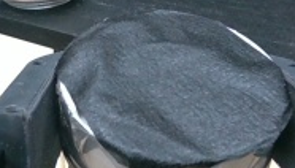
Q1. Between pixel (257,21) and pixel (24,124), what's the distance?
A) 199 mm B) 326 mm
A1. A

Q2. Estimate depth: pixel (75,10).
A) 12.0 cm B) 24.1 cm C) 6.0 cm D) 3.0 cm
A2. B

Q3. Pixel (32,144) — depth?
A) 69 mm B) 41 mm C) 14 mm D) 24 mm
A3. A

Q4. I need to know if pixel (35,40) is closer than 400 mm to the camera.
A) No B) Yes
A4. B

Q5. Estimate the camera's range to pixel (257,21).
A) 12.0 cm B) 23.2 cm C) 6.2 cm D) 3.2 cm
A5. B

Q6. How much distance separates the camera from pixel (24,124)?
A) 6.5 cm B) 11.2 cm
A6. A

